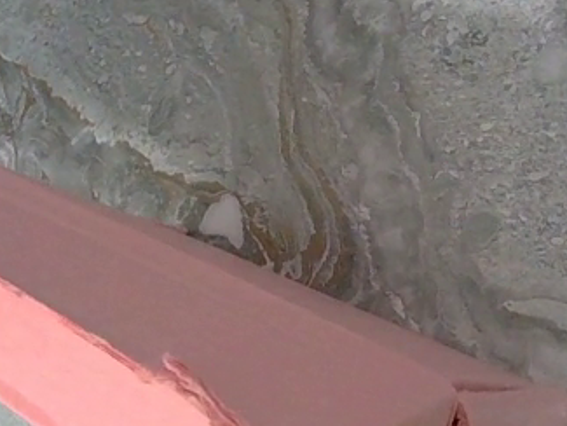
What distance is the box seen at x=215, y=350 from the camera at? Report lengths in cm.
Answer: 10.2
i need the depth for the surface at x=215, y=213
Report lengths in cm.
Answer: 26.1
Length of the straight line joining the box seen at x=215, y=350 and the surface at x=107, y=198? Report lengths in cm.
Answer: 20.3
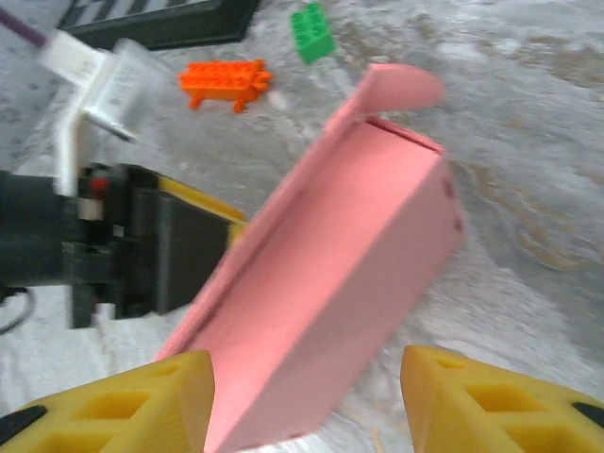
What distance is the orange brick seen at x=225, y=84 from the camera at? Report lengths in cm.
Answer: 35.2
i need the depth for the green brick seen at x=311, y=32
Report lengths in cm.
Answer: 32.4
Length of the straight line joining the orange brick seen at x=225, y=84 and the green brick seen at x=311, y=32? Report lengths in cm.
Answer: 9.4
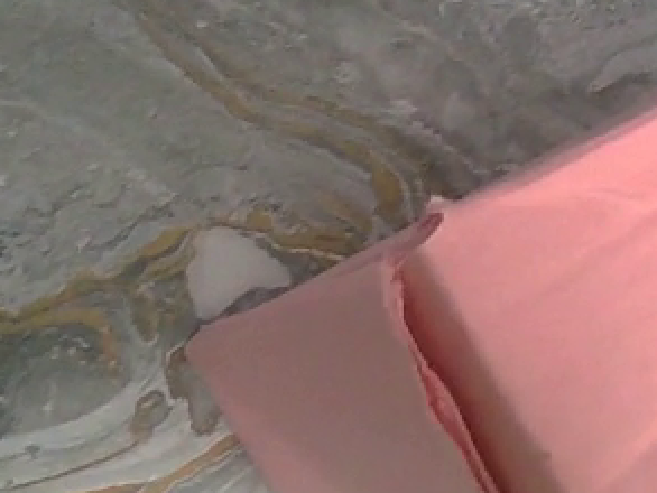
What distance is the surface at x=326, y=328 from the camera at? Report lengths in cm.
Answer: 11.2
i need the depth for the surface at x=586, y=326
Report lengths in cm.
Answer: 9.5
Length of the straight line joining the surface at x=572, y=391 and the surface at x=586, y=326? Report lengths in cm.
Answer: 0.8
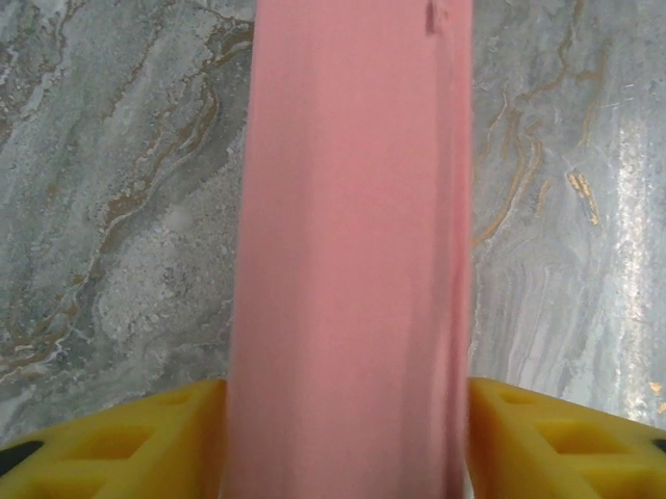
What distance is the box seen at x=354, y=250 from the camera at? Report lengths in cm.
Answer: 7.3
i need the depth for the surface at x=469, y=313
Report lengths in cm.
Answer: 16.8
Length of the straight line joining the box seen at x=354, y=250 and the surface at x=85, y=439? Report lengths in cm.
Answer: 5.5
